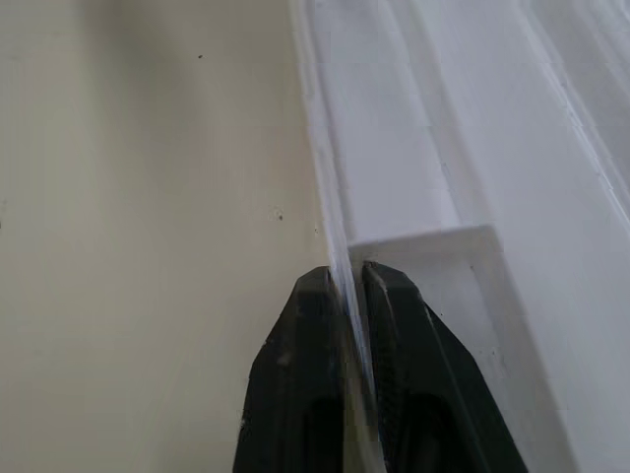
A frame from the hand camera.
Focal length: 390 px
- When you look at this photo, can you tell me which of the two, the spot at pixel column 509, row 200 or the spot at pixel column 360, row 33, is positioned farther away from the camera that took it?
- the spot at pixel column 360, row 33
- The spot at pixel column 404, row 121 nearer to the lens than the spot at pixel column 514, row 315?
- no
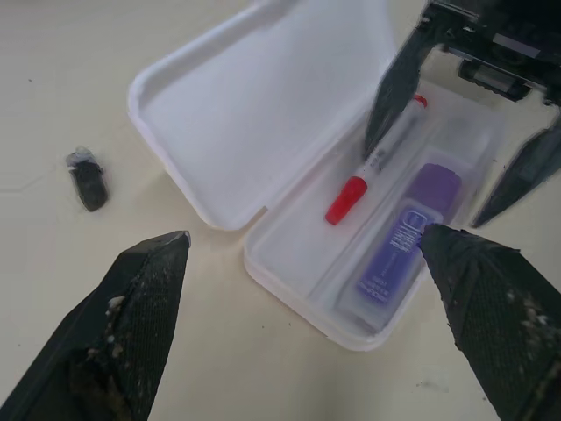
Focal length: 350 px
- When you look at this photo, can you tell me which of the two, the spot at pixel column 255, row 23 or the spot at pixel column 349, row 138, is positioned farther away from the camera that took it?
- the spot at pixel column 349, row 138
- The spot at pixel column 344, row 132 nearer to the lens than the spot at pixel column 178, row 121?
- no
